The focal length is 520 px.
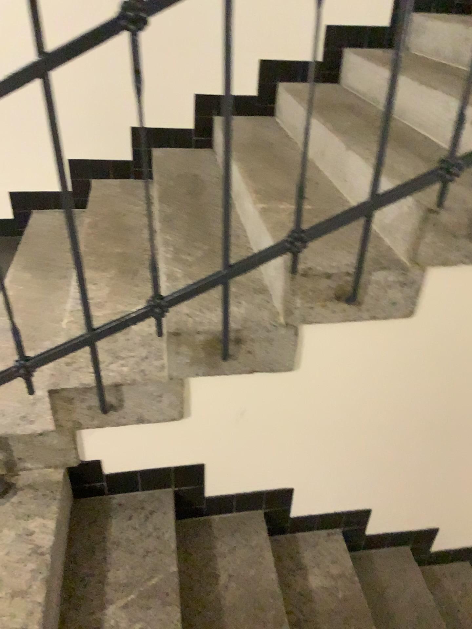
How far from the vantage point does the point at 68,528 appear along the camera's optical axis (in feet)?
4.82

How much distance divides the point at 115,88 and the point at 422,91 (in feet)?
4.37

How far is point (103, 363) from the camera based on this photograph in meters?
1.39

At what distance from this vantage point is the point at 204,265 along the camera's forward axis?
61.0 inches

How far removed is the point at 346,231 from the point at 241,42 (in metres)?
1.45

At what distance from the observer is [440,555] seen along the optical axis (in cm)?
207

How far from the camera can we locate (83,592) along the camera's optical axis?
52.7 inches

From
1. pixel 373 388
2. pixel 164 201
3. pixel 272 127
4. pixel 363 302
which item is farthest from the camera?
pixel 272 127

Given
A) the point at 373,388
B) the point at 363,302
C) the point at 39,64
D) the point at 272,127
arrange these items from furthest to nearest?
1. the point at 272,127
2. the point at 373,388
3. the point at 363,302
4. the point at 39,64

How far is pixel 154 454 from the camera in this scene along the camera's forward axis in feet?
5.05

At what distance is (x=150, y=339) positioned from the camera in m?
1.47

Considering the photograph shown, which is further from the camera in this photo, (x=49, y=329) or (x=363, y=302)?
(x=49, y=329)

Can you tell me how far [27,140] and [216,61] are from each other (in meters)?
0.96

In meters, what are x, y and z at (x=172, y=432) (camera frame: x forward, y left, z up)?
(1.50, 0.18, -0.36)

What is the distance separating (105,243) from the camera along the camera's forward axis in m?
2.00

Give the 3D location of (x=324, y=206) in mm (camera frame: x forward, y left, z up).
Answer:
(1592, -274, 310)

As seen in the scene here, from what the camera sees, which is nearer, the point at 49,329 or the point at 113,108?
the point at 49,329

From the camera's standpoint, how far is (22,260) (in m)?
2.17

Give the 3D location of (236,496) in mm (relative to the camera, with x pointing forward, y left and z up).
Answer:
(1699, -3, -616)

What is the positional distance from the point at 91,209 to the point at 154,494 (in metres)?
1.27

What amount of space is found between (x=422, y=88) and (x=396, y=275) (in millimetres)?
1140

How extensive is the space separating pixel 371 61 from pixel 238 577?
2099 millimetres

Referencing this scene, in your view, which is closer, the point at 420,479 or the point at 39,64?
the point at 39,64
